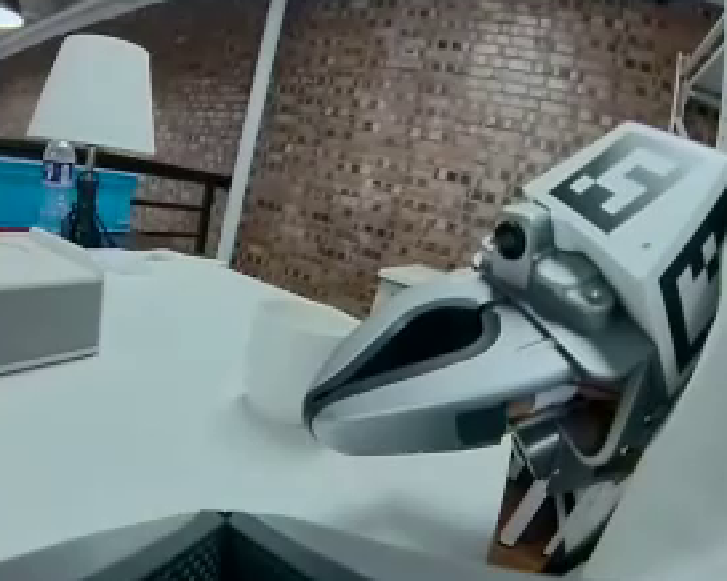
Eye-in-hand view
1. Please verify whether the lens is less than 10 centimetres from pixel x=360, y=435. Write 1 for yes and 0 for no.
0
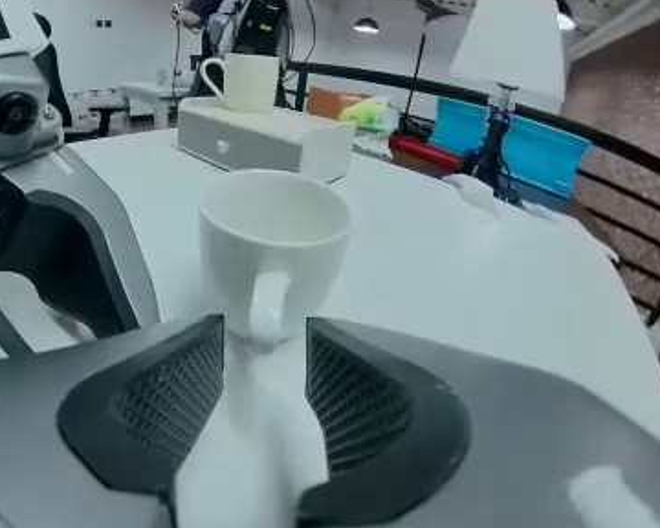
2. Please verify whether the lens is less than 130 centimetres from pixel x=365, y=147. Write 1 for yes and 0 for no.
1
